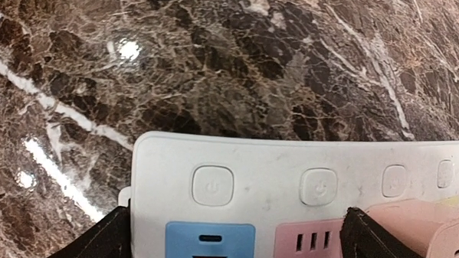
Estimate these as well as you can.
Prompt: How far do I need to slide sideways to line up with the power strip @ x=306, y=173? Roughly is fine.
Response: Something like 1 in to the right.

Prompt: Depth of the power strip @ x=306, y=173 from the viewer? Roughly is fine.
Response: It's about 4 in away.

